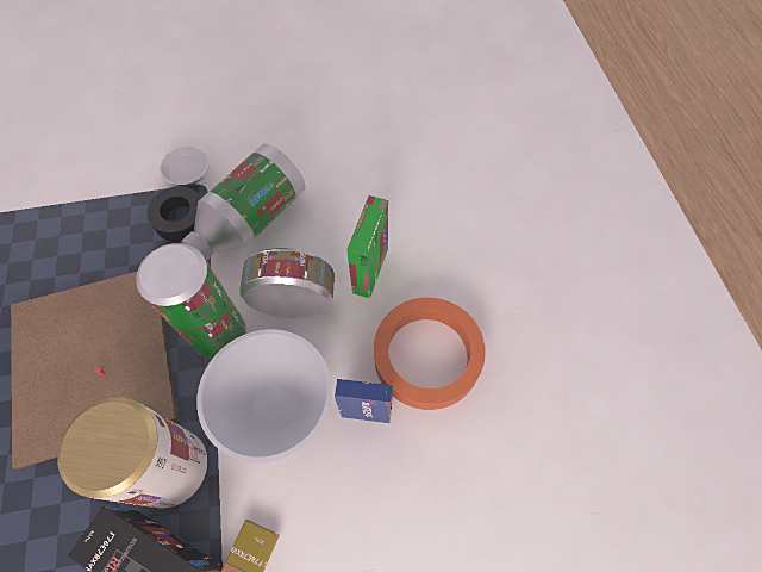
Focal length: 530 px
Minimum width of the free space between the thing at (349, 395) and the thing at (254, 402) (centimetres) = 0.5 centimeters
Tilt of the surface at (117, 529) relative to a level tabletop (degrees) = 0 deg
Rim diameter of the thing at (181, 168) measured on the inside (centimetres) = 5.0 centimeters
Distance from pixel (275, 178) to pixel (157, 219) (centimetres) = 13.6 centimeters
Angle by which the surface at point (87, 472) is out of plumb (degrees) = 90 deg
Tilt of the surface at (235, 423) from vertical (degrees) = 33 deg
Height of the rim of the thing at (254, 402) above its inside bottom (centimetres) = 5.2 centimeters
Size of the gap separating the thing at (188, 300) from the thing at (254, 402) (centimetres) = 1.4 centimeters
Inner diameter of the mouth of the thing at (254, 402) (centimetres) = 10.2 centimeters
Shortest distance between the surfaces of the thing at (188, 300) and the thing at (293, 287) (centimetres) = 0.9 centimeters
